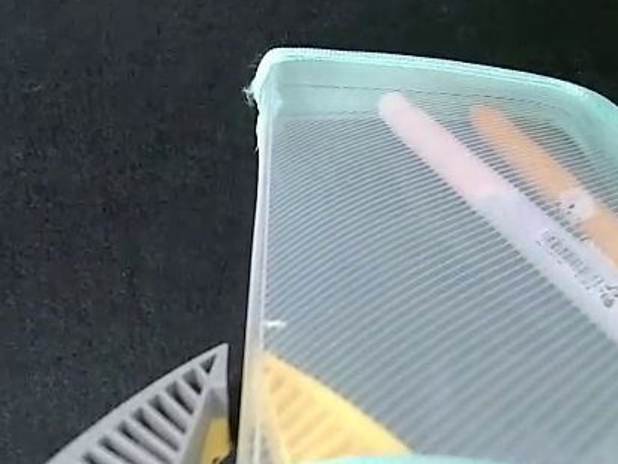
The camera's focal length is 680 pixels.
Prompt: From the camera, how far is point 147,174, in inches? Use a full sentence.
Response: Measured from the camera, point 147,174 is 9.5 inches away.

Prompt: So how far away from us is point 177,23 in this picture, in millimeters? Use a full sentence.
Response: Point 177,23 sits 236 millimeters from the camera.

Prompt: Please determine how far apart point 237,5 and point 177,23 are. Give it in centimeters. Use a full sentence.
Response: The 3D distance between point 237,5 and point 177,23 comes to 2.1 centimeters.

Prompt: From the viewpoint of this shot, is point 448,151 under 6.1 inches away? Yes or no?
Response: No

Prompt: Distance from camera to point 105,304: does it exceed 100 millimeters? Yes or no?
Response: Yes

